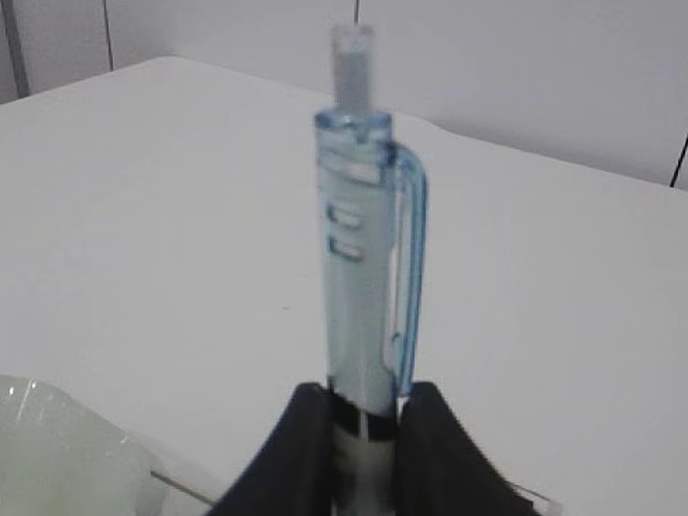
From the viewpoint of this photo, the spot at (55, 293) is 49.9cm away.
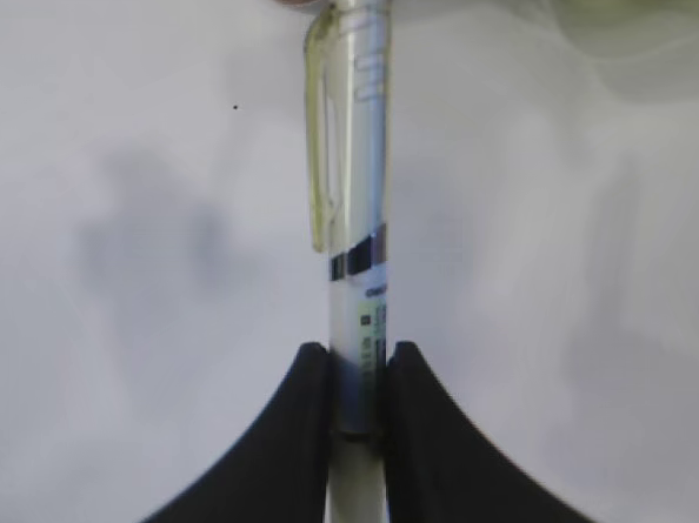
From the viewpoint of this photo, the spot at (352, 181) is 10.5cm away.
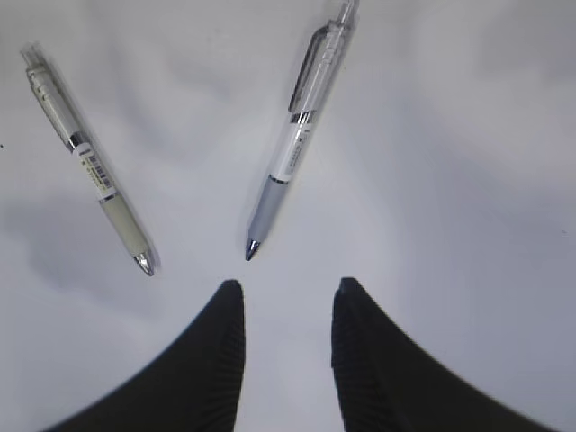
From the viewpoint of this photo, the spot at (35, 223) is 29.5cm away.
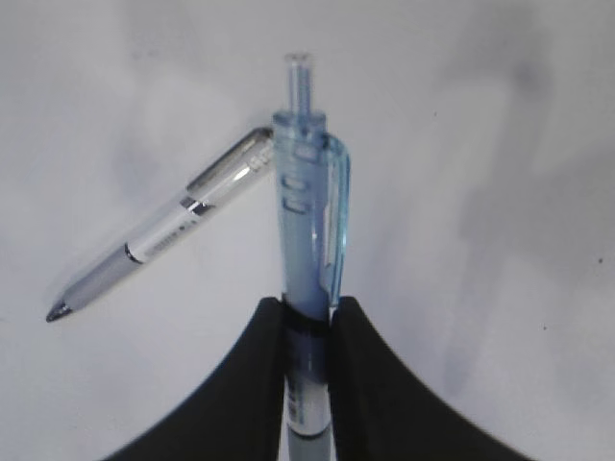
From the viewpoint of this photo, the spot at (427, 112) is 18.9cm away.
